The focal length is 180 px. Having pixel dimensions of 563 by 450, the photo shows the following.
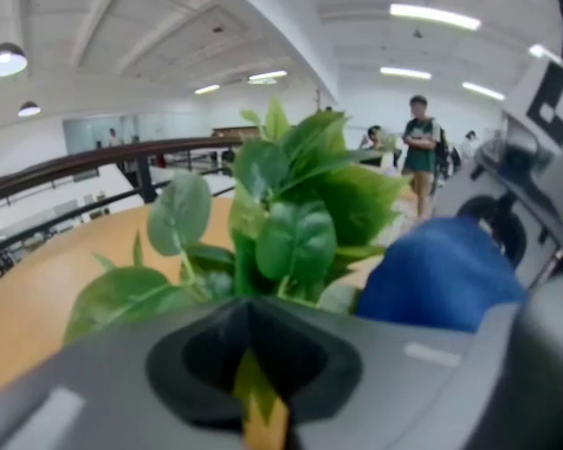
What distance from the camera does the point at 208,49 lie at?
2495 millimetres

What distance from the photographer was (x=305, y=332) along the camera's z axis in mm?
69

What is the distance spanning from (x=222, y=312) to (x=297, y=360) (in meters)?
0.041

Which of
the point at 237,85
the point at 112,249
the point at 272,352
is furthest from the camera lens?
the point at 237,85

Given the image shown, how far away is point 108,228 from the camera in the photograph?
14.68 inches

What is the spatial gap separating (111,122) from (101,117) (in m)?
0.308

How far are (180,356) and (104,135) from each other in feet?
18.305

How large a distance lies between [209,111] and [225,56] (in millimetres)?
2005

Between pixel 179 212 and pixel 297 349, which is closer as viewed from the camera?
pixel 297 349

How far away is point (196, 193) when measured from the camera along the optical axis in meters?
0.106

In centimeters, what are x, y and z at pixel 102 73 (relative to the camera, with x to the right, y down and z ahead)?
(-399.8, -354.3, 195.5)

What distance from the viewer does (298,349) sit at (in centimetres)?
7.1

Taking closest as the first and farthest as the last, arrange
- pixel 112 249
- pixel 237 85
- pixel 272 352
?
pixel 272 352, pixel 112 249, pixel 237 85

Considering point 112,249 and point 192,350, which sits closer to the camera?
point 192,350

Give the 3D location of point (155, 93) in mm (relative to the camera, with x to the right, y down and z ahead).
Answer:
(-3305, -3611, 3325)

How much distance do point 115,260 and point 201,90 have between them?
19.617 feet

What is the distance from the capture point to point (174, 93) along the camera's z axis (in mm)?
3737

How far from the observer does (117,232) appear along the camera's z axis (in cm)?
36.4

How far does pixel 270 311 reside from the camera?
8.6 cm

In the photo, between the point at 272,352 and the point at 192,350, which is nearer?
the point at 192,350

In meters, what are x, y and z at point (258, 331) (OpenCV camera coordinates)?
(-0.011, 0.059, 0.092)

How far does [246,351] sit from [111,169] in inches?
184.99

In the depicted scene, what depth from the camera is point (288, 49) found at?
5.371ft
